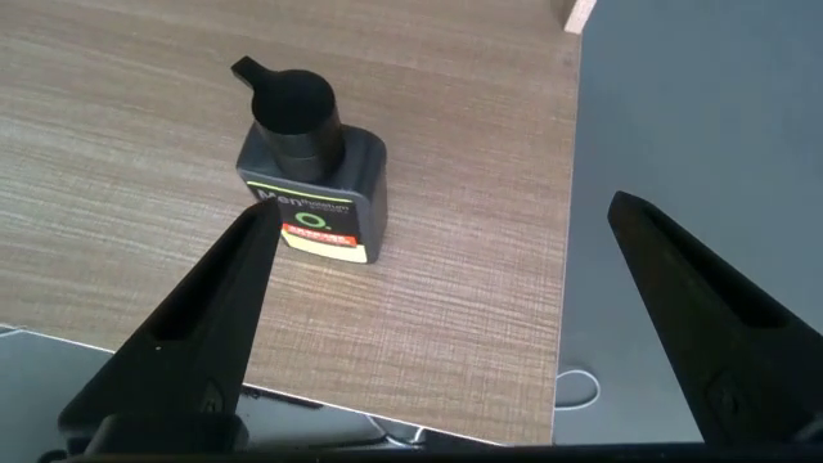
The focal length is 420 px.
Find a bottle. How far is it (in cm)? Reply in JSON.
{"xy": [313, 160], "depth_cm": 17.0}
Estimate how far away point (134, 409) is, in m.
0.062
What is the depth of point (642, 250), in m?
0.103
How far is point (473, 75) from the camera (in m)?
0.335
